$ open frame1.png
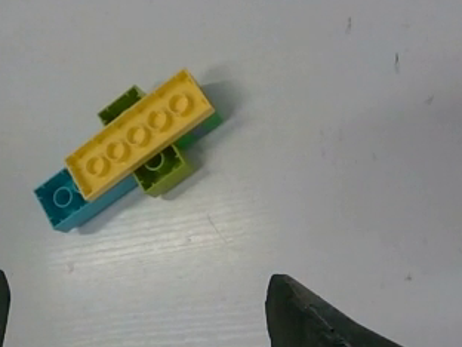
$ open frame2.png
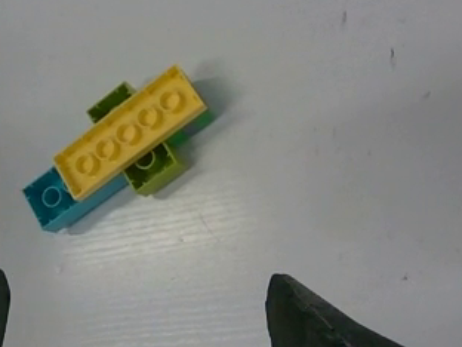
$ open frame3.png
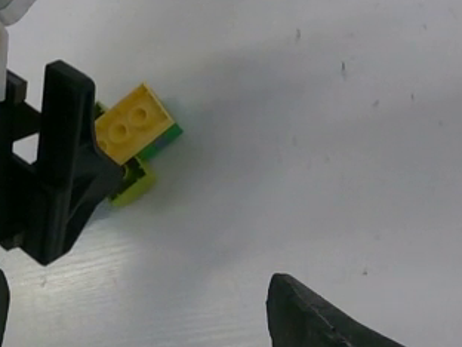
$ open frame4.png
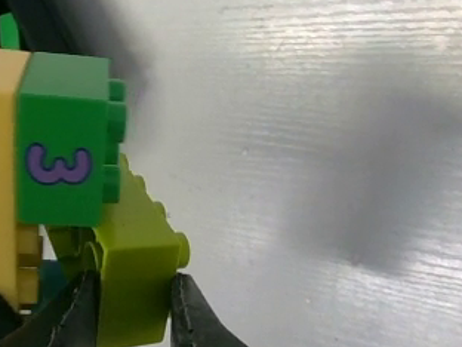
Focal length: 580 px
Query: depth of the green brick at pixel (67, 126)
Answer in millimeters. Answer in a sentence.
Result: The range from the camera to the green brick at pixel (67, 126) is 124 mm.
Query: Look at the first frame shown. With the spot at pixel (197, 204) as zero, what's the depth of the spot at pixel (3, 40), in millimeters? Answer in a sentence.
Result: Along the optical axis, the spot at pixel (3, 40) is offset behind the spot at pixel (197, 204) by 62 mm.
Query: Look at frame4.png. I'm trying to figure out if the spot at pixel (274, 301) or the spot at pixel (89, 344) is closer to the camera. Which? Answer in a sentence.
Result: Between the spot at pixel (274, 301) and the spot at pixel (89, 344), the one that comes first in depth is the spot at pixel (89, 344).
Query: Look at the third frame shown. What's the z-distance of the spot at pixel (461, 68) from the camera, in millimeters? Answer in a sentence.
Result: Judging by eye, the spot at pixel (461, 68) is 353 mm from the camera.
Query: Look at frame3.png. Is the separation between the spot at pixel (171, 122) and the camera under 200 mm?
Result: No.
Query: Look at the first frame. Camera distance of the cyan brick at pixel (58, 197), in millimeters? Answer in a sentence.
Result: The estimated depth of the cyan brick at pixel (58, 197) from the camera is 369 mm.
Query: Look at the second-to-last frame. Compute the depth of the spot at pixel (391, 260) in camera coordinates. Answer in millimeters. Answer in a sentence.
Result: The camera is separated from the spot at pixel (391, 260) by 340 mm.
